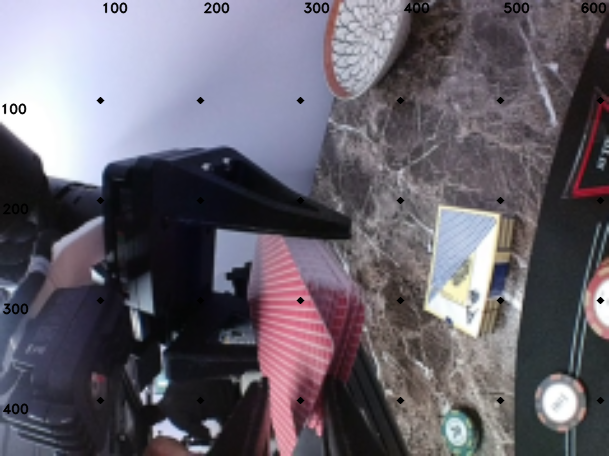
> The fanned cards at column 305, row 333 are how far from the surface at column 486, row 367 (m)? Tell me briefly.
roughly 0.197 m
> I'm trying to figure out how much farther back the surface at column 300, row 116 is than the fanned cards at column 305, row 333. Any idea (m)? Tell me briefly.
Close to 0.446 m.
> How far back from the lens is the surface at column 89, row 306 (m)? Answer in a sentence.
That's 0.084 m.
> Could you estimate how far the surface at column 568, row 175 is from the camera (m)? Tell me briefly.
0.148 m.
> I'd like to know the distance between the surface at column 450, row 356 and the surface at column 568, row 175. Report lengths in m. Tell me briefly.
approx 0.176 m
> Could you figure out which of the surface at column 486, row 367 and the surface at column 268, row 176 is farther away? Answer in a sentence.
I think the surface at column 486, row 367.
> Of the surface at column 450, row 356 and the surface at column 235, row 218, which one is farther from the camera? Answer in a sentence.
The farther one is the surface at column 450, row 356.
